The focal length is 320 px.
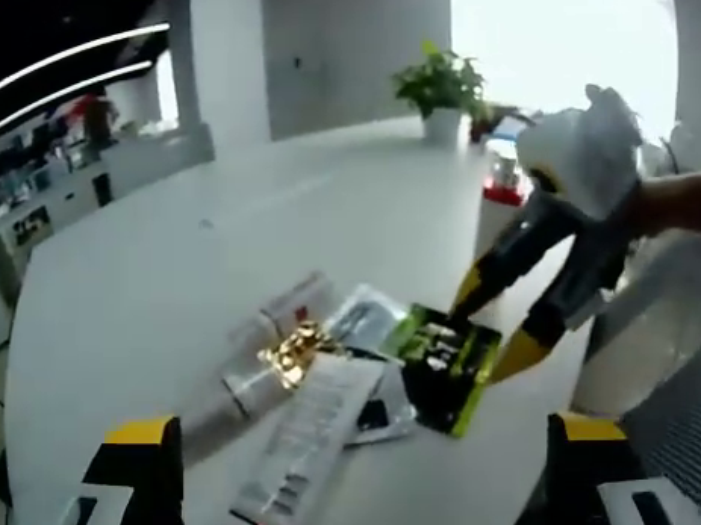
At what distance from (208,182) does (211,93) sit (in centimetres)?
201.7

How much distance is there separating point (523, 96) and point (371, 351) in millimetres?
2355

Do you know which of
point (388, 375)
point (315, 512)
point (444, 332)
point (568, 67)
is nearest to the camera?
point (315, 512)

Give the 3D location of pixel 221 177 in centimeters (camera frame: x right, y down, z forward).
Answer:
(-35.8, -24.1, 82.8)

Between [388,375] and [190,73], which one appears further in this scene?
[190,73]

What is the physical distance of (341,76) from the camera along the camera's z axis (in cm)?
262.6

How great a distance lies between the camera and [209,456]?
0.190m

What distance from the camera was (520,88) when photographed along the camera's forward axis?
1.817 meters

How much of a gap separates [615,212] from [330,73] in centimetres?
310.3

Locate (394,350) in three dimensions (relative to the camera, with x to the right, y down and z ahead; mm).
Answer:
(38, 76, 269)

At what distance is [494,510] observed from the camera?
0.474ft

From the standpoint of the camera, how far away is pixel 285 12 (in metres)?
2.521

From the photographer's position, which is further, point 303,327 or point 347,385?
point 303,327

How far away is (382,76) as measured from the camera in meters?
2.430

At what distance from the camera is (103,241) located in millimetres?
552

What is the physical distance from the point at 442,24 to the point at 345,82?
1058 millimetres

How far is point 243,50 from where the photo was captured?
2240mm

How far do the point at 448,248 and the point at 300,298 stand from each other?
22.0 centimetres

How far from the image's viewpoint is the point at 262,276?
38.9cm

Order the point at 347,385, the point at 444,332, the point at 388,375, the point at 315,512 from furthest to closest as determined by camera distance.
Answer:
1. the point at 444,332
2. the point at 388,375
3. the point at 347,385
4. the point at 315,512

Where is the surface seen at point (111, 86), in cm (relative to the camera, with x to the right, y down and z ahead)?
(-377.3, -287.0, 345.8)

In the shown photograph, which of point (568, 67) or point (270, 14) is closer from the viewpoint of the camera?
point (568, 67)

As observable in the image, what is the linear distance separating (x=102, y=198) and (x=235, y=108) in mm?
1383
